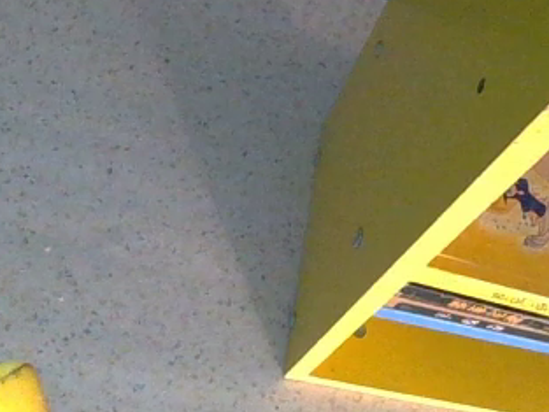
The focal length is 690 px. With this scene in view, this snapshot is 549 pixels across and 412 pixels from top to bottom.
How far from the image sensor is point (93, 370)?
42.3 centimetres

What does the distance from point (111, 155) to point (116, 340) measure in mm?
128

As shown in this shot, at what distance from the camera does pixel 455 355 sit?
46.5 centimetres

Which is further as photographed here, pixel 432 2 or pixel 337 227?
pixel 337 227

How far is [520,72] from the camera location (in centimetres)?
20.2

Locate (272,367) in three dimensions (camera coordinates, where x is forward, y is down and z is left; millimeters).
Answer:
(447, 102, 0)

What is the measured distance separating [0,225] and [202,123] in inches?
5.91

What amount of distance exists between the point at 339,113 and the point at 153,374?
0.21 m

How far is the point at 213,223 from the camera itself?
18.92 inches

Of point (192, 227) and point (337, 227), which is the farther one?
point (192, 227)

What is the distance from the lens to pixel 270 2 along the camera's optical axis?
58.3cm

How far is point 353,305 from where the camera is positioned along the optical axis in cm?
32.4

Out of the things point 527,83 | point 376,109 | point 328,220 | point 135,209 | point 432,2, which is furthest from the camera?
point 135,209

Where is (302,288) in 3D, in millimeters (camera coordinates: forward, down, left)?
(452, 53, -19)

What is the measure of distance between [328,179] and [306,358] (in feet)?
0.39

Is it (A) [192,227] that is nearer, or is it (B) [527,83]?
(B) [527,83]

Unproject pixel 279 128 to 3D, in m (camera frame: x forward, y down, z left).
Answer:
(0.526, -0.059, -0.005)

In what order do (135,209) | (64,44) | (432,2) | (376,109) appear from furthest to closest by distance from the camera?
1. (64,44)
2. (135,209)
3. (376,109)
4. (432,2)

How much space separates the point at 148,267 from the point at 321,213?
0.12 meters

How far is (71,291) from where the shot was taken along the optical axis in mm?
440

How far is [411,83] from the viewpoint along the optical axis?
320 mm

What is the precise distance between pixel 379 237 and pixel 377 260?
11 mm

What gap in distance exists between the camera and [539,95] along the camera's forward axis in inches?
7.34
